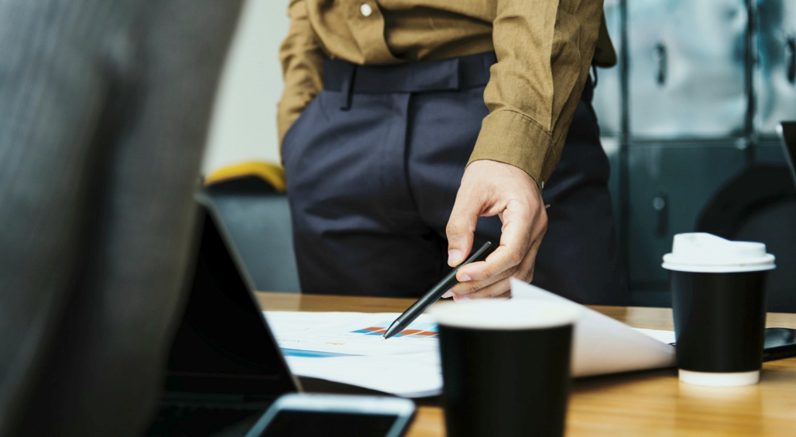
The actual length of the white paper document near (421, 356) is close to 31.8 centimeters.
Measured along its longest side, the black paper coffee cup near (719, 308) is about 10.9 centimeters.
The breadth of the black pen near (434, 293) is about 1.1 centimeters.
